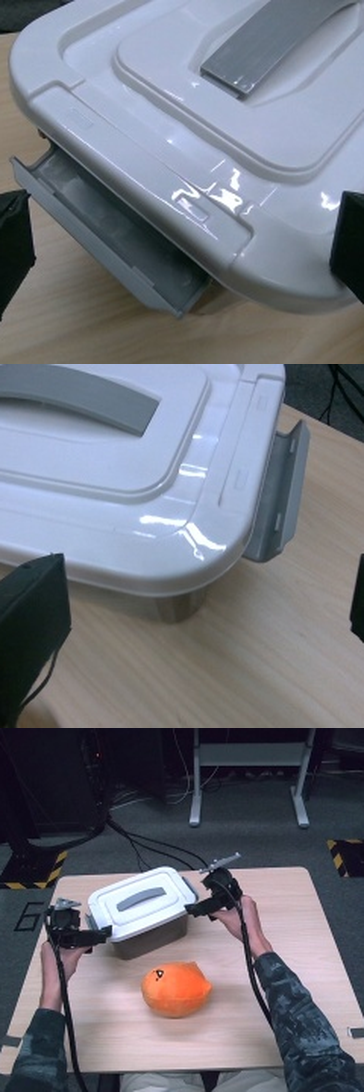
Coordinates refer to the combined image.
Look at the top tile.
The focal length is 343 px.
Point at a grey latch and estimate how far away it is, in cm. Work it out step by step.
Location: (117, 237)
Edges: (33, 164), (194, 305)
Size in pixels = √((194 - 33)² + (305 - 164)²) = 214 px
Physical size ≈ 8.6 cm
Depth = focal length · physical size / size in pixels = 343 · 8.6 / 214 = 13.8 cm
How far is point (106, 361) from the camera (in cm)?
20.2
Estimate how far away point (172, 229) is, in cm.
10.8
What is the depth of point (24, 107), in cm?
13.3
